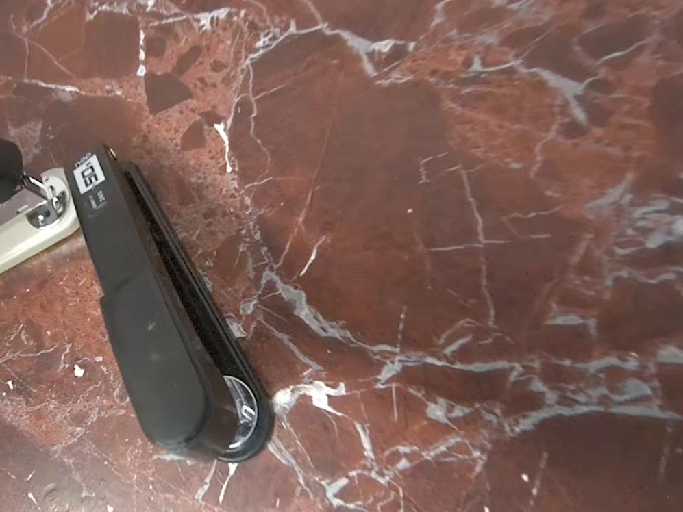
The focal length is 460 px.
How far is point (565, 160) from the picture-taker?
0.741ft

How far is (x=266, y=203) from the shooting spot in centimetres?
22.6

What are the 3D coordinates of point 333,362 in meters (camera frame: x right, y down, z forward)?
(-0.005, 0.044, 0.208)

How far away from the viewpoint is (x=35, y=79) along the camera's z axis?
251mm

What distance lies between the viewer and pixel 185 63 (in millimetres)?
247

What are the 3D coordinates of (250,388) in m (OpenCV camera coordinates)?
(-0.041, 0.055, 0.200)

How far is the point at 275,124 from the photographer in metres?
0.235

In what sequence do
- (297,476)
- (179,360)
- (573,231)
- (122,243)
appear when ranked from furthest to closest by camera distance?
(573,231) > (297,476) > (122,243) > (179,360)

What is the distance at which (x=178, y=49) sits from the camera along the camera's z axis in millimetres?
249

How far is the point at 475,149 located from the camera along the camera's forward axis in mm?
229

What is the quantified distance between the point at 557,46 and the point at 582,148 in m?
0.045

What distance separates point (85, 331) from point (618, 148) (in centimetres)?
24.9

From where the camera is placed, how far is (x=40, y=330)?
0.704ft

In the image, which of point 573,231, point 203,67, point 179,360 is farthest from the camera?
point 203,67

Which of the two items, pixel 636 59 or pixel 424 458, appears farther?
pixel 636 59

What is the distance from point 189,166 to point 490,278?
0.148m

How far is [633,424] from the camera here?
0.662 ft

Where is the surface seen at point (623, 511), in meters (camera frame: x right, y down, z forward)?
(0.097, 0.087, 0.195)

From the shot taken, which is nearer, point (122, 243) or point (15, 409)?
point (122, 243)

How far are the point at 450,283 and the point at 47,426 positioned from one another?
0.203 meters

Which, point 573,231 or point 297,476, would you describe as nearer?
point 297,476

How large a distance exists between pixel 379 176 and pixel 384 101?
3.5 cm

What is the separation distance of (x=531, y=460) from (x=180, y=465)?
5.63 inches
